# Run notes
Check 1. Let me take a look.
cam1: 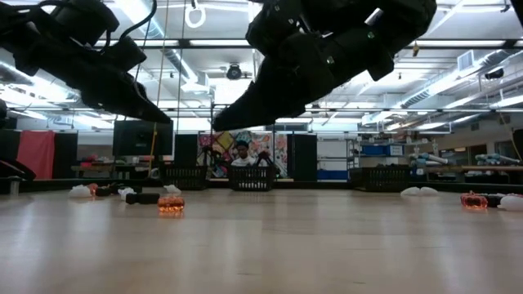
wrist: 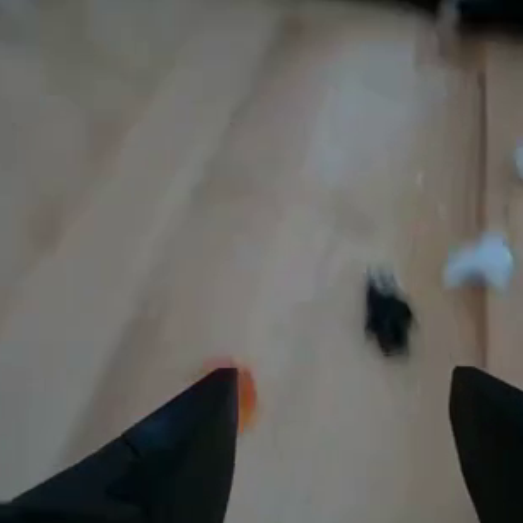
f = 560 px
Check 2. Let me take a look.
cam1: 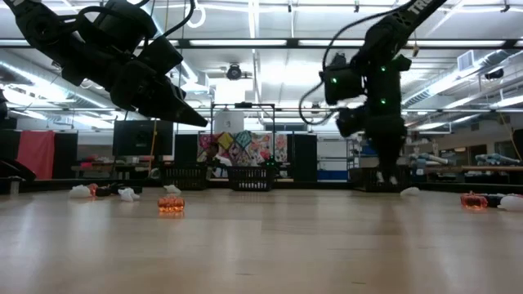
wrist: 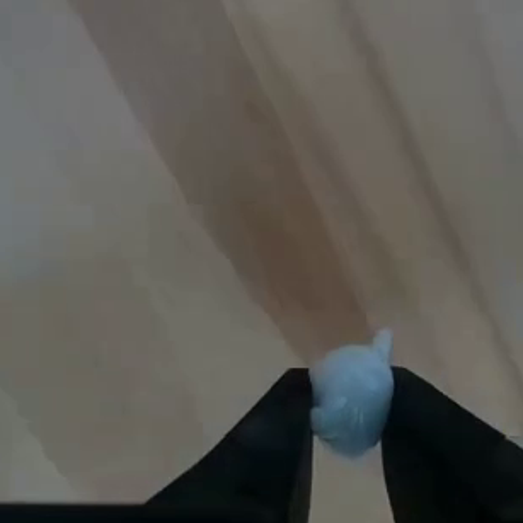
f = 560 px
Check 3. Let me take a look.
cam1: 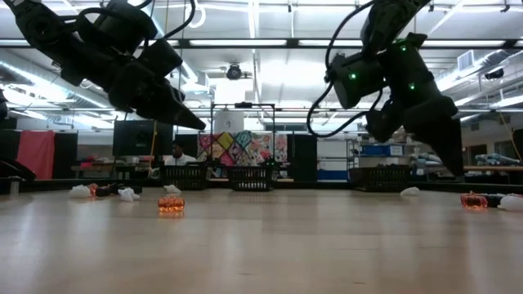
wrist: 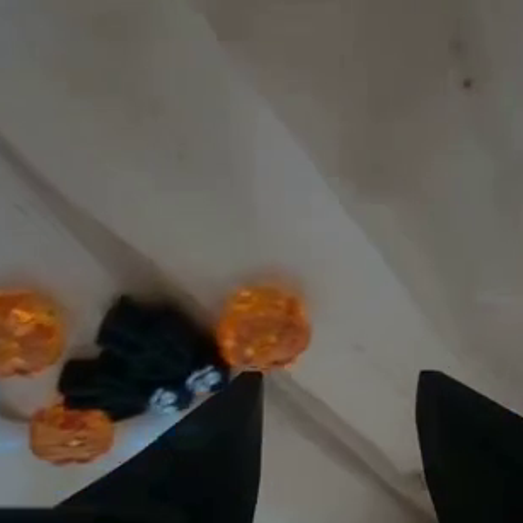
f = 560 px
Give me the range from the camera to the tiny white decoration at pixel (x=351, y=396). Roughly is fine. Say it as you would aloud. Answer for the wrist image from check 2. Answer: Nine centimetres.
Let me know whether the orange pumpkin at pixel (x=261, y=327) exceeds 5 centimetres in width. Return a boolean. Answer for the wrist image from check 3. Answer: False
